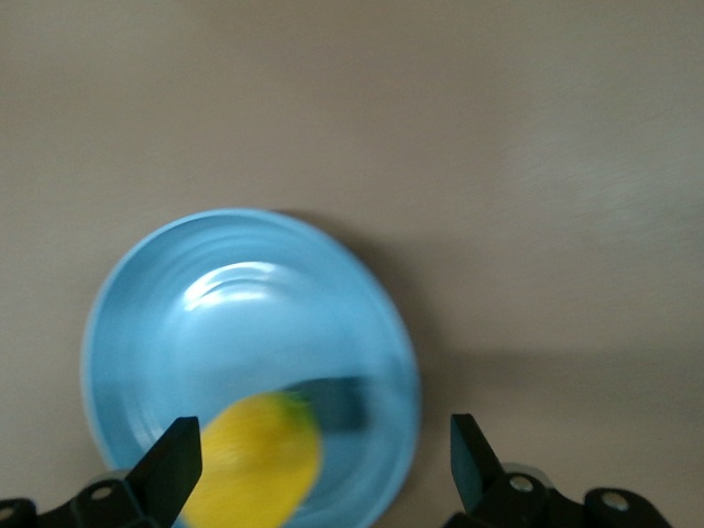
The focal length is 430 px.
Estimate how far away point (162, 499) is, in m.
0.119
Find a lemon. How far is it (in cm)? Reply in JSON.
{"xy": [253, 462], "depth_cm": 19.0}
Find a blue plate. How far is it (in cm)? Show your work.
Position in the image: (220, 319)
Endpoints: (94, 305), (418, 416)
Apparent size = sqrt((418 - 94)^2 + (416 - 305)^2) = 342 px
Physical size ≈ 19.3 cm
Depth = focal length * physical size / apparent size = 430 * 19.3 / 342 = 24.3 cm
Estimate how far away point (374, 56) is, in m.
0.221
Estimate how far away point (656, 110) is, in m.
0.192
